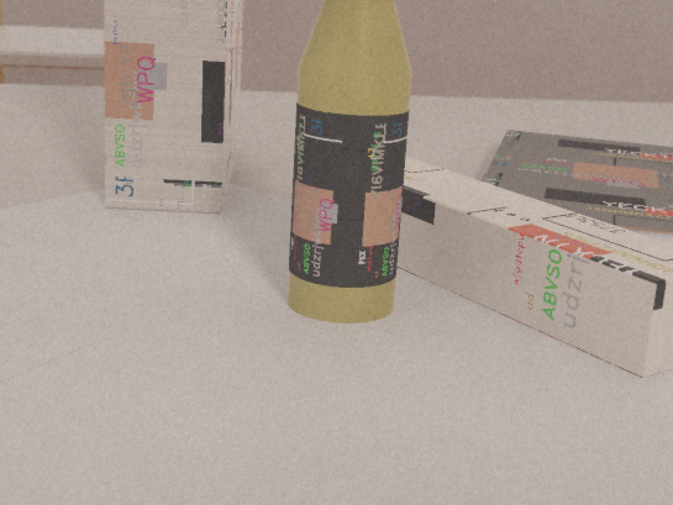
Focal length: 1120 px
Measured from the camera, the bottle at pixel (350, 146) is 42.6cm away.
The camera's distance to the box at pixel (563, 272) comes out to 43.5cm.
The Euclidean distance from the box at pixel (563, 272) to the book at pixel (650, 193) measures 21.5cm.
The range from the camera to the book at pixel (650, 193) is 62.7cm.
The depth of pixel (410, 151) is 77.6cm.
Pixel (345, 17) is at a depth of 42.0cm.
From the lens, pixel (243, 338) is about 42.5cm away.
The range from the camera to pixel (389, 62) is 42.3cm.
